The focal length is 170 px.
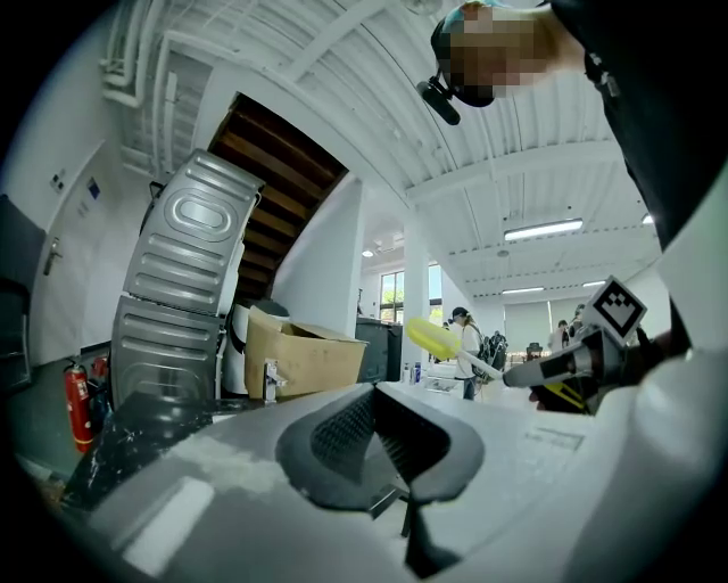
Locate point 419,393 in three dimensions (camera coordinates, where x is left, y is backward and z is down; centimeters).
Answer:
(-3.0, -9.2, 5.8)

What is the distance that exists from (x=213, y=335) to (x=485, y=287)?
516.3 centimetres

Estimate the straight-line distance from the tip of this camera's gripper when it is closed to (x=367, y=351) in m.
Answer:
1.466

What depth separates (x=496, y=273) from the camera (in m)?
3.580

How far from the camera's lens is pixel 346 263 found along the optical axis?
1400 millimetres

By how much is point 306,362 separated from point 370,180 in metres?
1.676

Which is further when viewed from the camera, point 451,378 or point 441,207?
point 441,207

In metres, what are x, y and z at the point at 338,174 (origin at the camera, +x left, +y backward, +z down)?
(0.308, -1.561, -1.279)

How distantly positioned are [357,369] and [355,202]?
57.66 inches

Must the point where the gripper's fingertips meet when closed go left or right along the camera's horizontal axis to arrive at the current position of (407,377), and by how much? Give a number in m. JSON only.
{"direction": "right", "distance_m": 0.302}

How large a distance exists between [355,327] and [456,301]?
12.298ft

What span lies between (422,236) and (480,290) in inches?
126.98

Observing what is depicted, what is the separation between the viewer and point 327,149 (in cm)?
118.9

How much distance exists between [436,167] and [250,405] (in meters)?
2.325

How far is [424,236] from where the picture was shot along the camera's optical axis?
2.070m

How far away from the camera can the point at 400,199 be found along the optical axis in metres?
1.717

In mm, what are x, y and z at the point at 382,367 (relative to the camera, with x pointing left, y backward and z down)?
(-151, -1657, 714)

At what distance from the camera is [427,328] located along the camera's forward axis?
257 mm

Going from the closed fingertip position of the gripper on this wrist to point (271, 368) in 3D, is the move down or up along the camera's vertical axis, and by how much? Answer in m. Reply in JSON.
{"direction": "down", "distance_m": 0.219}

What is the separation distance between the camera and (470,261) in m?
2.979

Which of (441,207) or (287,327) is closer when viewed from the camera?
(287,327)

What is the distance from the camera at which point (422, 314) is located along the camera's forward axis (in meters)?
1.747

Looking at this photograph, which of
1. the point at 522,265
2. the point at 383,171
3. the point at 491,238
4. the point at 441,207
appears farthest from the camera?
the point at 522,265

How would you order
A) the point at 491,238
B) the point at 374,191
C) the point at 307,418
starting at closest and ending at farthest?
the point at 307,418
the point at 374,191
the point at 491,238

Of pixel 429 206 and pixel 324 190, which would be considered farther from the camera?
pixel 429 206

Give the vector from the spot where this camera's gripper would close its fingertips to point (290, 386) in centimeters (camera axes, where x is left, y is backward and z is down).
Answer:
(35.2, -56.5, 34.7)

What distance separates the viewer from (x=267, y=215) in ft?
5.309
